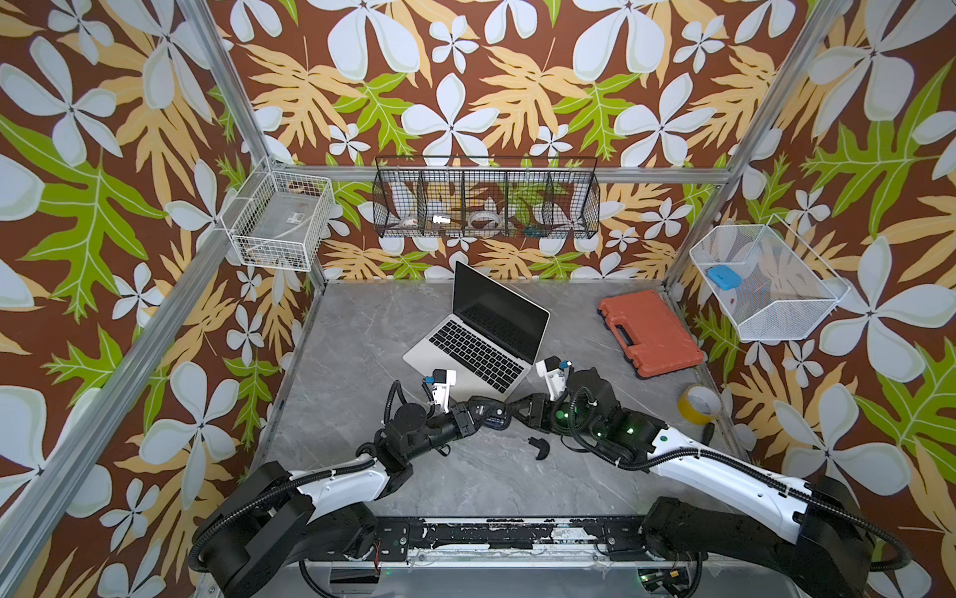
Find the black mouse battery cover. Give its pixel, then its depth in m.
(542, 444), 0.882 m
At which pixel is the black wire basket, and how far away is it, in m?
(422, 197), 0.979 m
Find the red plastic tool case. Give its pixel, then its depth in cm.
(650, 340), 101.5 cm
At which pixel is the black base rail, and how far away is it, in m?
(450, 539), 0.764 m
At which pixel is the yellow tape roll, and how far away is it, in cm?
(698, 404), 95.1 cm
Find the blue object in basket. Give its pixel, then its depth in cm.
(725, 277), 87.0 cm
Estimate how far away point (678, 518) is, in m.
0.63
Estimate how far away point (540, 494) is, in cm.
82.2
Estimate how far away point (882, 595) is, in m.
0.59
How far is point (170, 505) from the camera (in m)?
0.65
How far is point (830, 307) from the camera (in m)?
0.68
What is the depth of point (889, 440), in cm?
58.1
